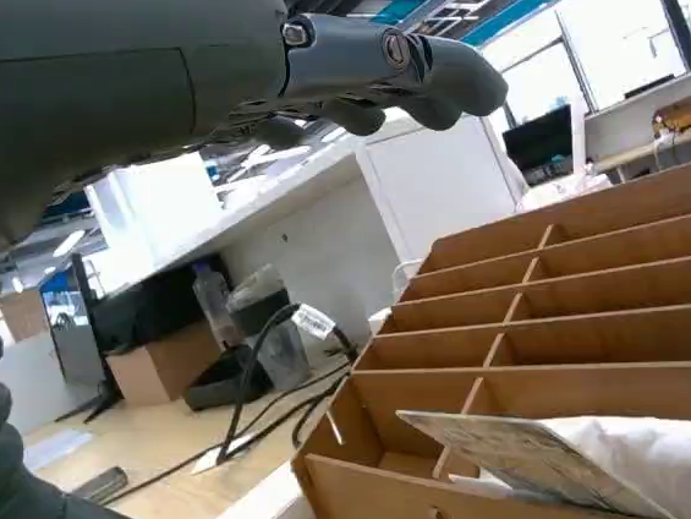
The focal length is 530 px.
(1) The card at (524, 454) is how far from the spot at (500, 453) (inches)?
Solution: About 0.3 inches.
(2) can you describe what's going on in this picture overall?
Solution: a dark grey robotic hand reaches in from the upper left of a tilted view of an office or lab. on the right there's a brown wooden organizer split into compartments, with a flat panel and something white and crumpled in the front. behind it are a light wood desk with black cables, a cardboard box, a clear bottle and a monitor, with bright windows further back.
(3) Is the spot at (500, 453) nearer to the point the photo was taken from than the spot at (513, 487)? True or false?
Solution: true
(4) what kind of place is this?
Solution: an office or lab workspace
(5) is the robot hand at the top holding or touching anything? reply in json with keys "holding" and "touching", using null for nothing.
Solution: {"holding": null, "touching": null}
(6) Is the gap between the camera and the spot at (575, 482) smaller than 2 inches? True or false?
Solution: false
